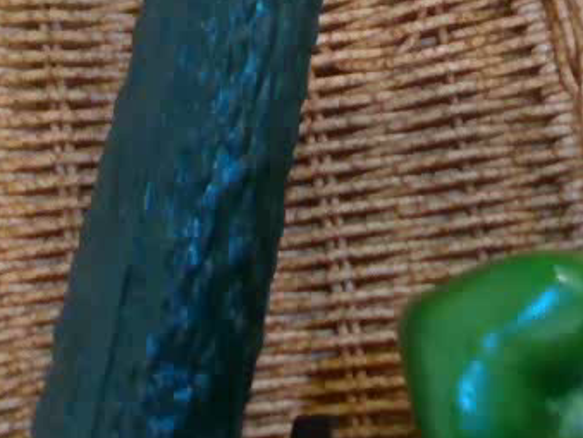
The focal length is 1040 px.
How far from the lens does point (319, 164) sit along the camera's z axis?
9.67 inches

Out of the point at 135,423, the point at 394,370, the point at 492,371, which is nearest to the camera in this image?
the point at 492,371

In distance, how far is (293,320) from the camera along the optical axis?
23.6 centimetres

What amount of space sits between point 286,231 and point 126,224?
5.6 centimetres

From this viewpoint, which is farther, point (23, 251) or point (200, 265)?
point (23, 251)

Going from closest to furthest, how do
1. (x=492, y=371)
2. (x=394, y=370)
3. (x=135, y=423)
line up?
(x=492, y=371) → (x=135, y=423) → (x=394, y=370)

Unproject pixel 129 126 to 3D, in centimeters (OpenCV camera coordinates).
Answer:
(-3.0, -1.7, 19.9)

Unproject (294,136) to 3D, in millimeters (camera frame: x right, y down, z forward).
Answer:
(1, -16, 206)

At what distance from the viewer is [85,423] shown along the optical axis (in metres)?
0.190

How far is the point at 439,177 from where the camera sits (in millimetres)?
243

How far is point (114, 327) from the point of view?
19.1 centimetres

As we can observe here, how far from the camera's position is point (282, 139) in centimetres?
20.1

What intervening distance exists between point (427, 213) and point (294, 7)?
6.5 cm

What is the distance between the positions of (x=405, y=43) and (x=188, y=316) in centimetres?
9.8

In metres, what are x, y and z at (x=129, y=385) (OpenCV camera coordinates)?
(-0.029, 0.030, 0.188)

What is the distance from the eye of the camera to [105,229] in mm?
198

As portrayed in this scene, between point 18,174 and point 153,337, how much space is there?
0.081 metres

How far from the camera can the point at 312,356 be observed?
234mm

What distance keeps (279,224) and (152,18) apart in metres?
0.046

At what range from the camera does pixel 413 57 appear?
0.823 feet

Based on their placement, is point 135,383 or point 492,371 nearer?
point 492,371

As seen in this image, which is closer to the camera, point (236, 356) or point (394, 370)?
point (236, 356)

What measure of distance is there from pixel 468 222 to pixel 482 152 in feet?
0.058
